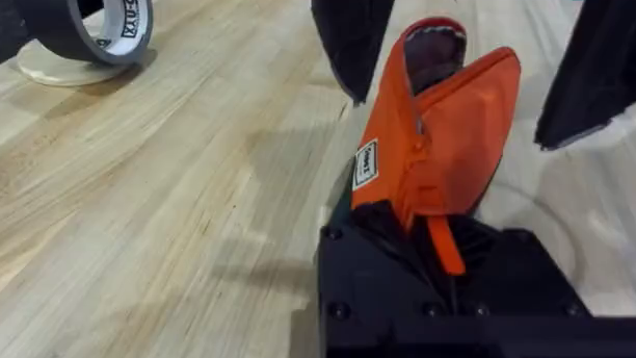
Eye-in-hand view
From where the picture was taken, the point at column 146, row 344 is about 7.6 inches away.
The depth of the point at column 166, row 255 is 9.1 inches.
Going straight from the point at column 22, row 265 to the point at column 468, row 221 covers 9.5 inches.
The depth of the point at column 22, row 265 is 8.4 inches.
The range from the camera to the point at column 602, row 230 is 11.4 inches.
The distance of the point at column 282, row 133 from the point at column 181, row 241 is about 5.1 inches.
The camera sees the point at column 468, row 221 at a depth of 6.6 inches.
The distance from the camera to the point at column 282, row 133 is 12.8 inches.
